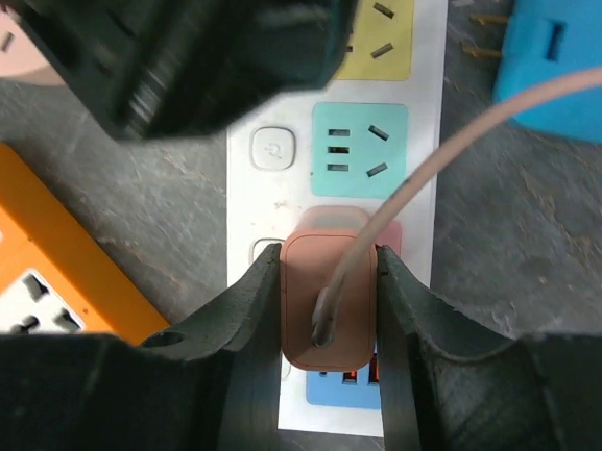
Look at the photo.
Is a white power strip visible? Write 1 for yes and 0 for no. Answer: 1
Where in the image do you see the salmon-pink plug, and how far from the camera (in inches)? Answer: (306,310), 5.0 inches
Is the gripper to the left of the can located at (391,212) in the image? Write 1 for yes and 0 for no. Answer: not found
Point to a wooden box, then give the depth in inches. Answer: wooden box not found
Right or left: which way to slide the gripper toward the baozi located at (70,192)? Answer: not in frame
